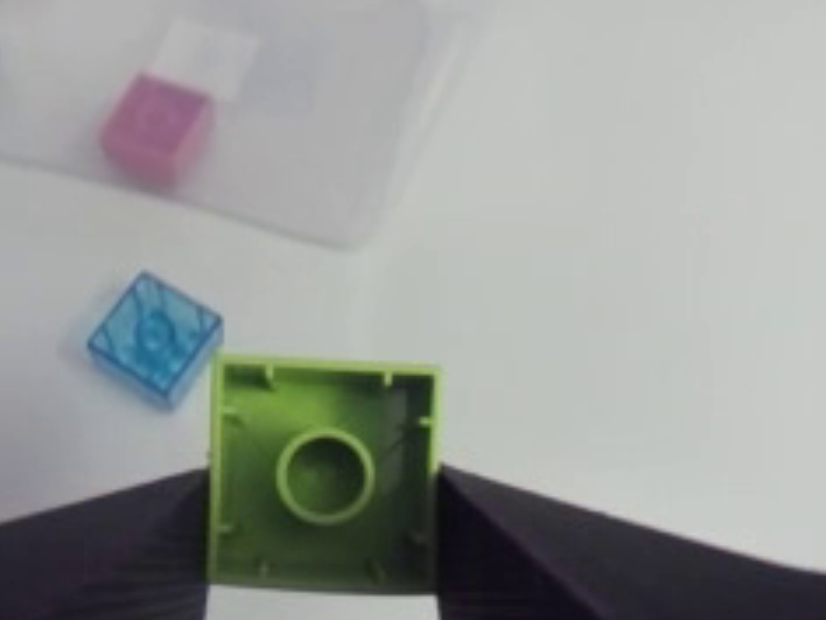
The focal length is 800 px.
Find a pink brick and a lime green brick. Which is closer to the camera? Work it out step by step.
Pink brick: at (159, 124), depth ≈ 24.2 cm
Lime green brick: at (320, 425), depth ≈ 10.2 cm
Compare the depths: 10.2 < 24.2
Closer to the camera: lime green brick
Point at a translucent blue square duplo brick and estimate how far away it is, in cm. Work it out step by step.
Location: (159, 338)
Opposite edges: (126, 380), (185, 297)
Size in pixels = sqrt((185 - 126)^2 + (380 - 297)^2) = 102 px
Actual size ≈ 3.3 cm
Depth = focal length * actual size / size in pixels = 800 * 3.3 / 102 = 25.9 cm
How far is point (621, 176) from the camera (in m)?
0.32
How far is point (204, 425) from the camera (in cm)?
25.5
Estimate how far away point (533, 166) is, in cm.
31.3
